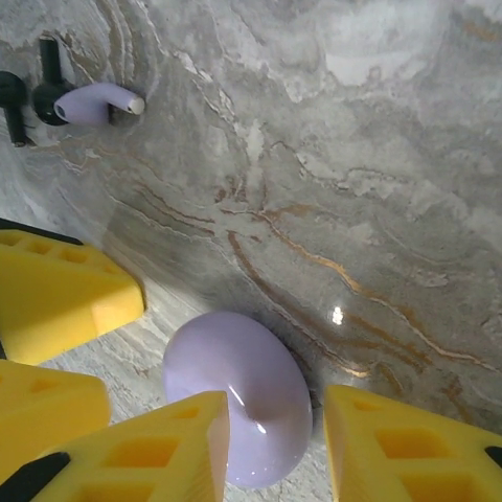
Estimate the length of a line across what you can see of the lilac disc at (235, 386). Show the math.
True size ≈ 4.7 cm
Endpoints: (187, 322), (295, 466)
Apparent size = sqrt((295 - 187)^2 + (466 - 322)^2) = 180 px
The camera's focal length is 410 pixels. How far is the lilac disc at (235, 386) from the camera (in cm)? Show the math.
Depth = focal length * true size / apparent size = 410 * 4.7 / 180 = 10.7 cm
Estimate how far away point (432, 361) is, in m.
0.09
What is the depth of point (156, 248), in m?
0.14
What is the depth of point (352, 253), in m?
0.09
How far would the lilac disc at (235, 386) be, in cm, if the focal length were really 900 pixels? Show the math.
Depth = focal length * true size / apparent size = 900 * 4.7 / 180 = 23.5 cm
